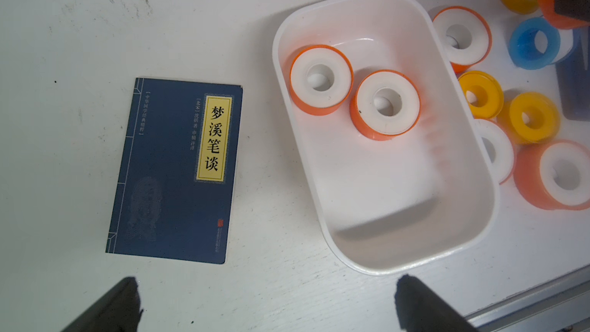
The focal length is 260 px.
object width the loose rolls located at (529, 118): 63 mm.
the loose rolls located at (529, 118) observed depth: 307 mm.
